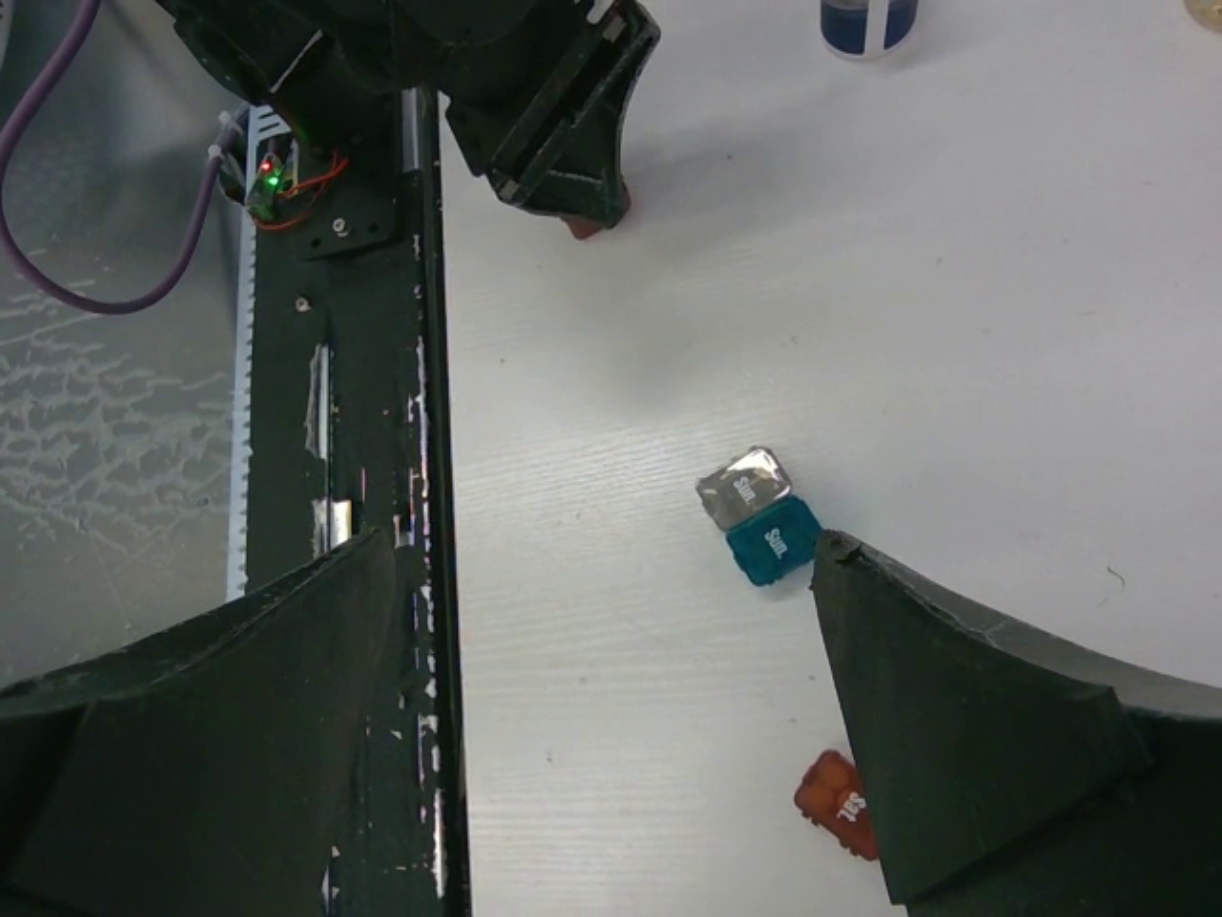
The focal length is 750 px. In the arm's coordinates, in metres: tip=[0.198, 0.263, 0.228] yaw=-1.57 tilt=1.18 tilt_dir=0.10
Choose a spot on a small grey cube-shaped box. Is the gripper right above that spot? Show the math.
Small grey cube-shaped box: at (753, 482)
Going straight down, the gripper lands at: (709, 619)
Error right in the image ≈ 0.024 m
Error up in the image ≈ 0.060 m
Image right, in the arm's axes = (cos(yaw), sin(yaw)) = (cos(-1.57), sin(-1.57)) = (0.001, -1.000)
Image up, in the arm's axes = (-sin(yaw), cos(yaw)) = (1.000, 0.001)
Move = error right × image right + error up × image up = 0.024 × (0.001, -1.000) + 0.060 × (1.000, 0.001) = (0.060, -0.024) m
New position = tip + move = (0.198, 0.263) + (0.060, -0.024) = (0.258, 0.239) m
Distance to move = √(0.060² + (-0.024)²) = 0.065 m
Lined up (within 0.02 m)? 0.065 ≥ 0.02, so no
